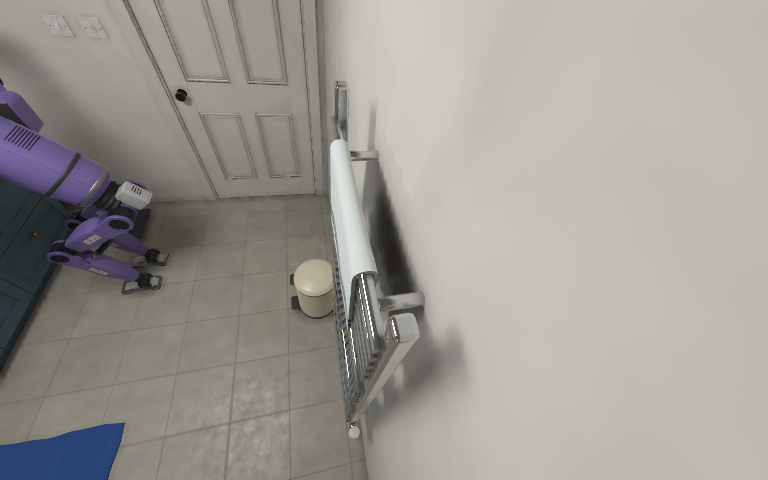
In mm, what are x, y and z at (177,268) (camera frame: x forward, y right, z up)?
(1960, -1442, -199)

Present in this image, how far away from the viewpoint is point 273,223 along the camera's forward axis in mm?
2304

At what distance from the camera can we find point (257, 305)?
188.2 centimetres

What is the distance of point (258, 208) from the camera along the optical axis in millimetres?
2375

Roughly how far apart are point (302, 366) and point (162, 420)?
2.362 feet

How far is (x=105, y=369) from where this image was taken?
1.553 m

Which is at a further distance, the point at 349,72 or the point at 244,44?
the point at 244,44

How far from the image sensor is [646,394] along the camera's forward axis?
0.138 meters

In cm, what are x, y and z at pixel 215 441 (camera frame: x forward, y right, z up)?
(143.5, -86.2, -103.0)

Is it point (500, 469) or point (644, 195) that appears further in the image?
point (500, 469)

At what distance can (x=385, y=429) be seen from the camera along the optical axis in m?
0.842

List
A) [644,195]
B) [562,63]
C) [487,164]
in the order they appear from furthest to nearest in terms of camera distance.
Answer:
[487,164]
[562,63]
[644,195]

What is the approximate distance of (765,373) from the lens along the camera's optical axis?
0.328 ft

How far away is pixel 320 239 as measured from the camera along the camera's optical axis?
2.273m

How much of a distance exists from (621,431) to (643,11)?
0.683 ft

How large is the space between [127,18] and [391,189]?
1.802 m

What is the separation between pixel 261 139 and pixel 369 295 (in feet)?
6.759

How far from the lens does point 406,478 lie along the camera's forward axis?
63.9 centimetres

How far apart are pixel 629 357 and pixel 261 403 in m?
1.835

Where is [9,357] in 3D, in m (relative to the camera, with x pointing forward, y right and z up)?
(1.526, -2.037, -0.639)

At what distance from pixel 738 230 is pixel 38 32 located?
7.905 feet

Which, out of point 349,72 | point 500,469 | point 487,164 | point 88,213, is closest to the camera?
point 487,164
